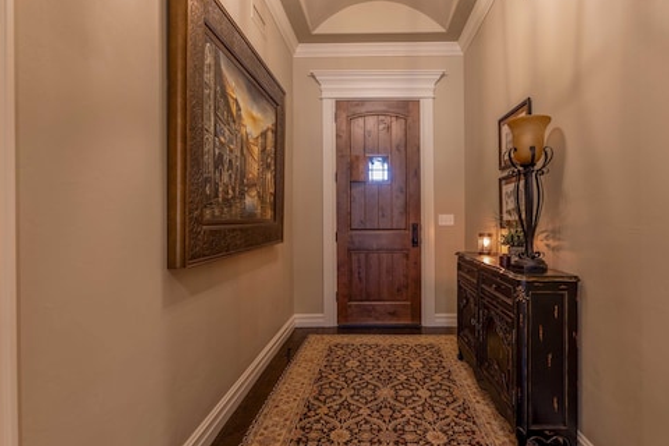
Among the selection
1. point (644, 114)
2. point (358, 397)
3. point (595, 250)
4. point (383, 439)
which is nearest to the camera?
point (644, 114)

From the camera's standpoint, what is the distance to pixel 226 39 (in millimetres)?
1913

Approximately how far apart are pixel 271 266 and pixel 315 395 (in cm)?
115

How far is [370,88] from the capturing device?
3806 millimetres

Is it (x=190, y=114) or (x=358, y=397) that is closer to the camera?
(x=190, y=114)

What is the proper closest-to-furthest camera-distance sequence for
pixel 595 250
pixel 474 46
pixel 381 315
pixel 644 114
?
pixel 644 114 < pixel 595 250 < pixel 474 46 < pixel 381 315

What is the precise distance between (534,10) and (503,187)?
119 cm

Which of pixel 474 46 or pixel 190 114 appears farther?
pixel 474 46

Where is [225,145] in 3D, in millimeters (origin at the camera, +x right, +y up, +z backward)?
(-575, 422, -1944)

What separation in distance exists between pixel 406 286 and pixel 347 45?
2.78 meters

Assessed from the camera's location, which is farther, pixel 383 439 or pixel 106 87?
pixel 383 439

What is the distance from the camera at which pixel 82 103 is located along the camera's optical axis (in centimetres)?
115

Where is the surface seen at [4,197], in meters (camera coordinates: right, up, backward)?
(-0.78, 0.06, -0.93)

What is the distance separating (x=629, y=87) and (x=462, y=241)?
8.44 ft

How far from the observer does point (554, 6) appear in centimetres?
177

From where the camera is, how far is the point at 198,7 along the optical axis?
1637 mm

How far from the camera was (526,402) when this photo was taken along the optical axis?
157cm

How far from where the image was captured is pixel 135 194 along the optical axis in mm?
1395

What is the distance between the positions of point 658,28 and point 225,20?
76.7 inches

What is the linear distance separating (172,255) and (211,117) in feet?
2.30

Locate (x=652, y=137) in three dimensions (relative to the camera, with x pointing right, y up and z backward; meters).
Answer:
(1.17, 0.32, -1.13)

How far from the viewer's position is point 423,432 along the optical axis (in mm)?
1874

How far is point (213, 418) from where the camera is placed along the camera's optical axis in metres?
1.97
